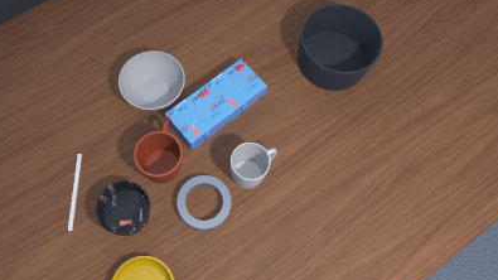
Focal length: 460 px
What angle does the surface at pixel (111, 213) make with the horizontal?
About 2 deg

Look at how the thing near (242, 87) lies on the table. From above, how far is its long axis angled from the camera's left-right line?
About 41 deg

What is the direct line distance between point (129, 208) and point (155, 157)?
About 12.1 cm

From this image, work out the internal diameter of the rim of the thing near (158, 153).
About 8.6 cm

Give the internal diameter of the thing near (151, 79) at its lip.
About 13.7 cm

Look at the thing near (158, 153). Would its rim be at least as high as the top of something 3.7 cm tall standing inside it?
Yes

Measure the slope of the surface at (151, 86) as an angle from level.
About 1 deg

